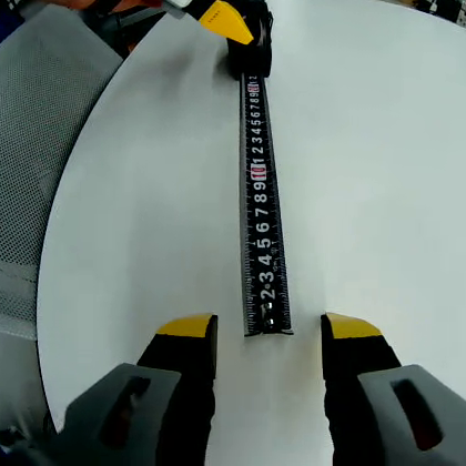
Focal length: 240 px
Question: Measure the width of the tape measure at pixel column 265, row 287 from the image. Use inches. Just the number.
Answer: 0.9

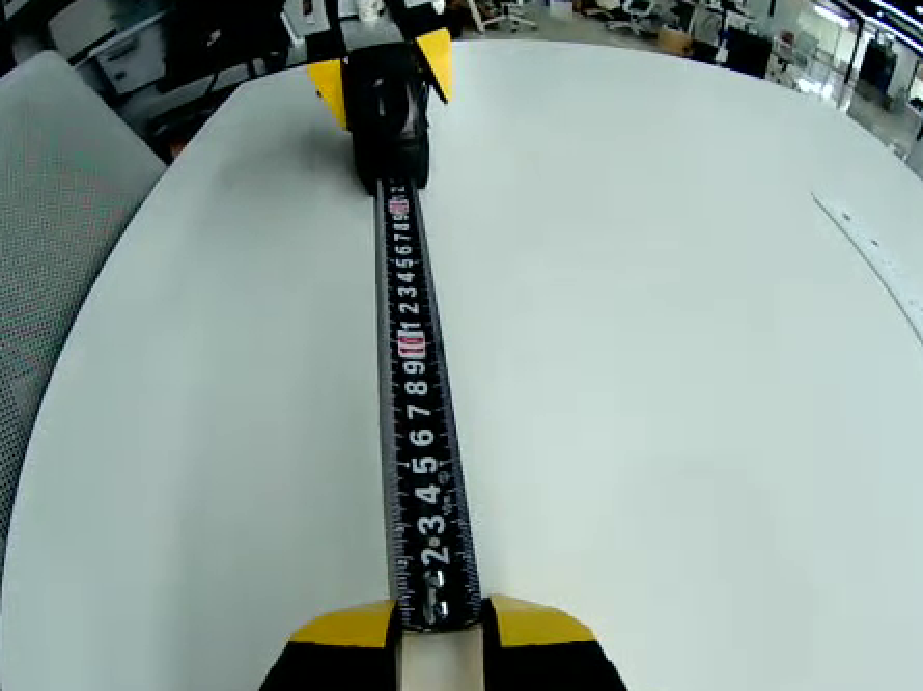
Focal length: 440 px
Question: Measure the width of the black tape measure at pixel column 430, row 548 from the image. Use inches. Just the number.
Answer: 0.9

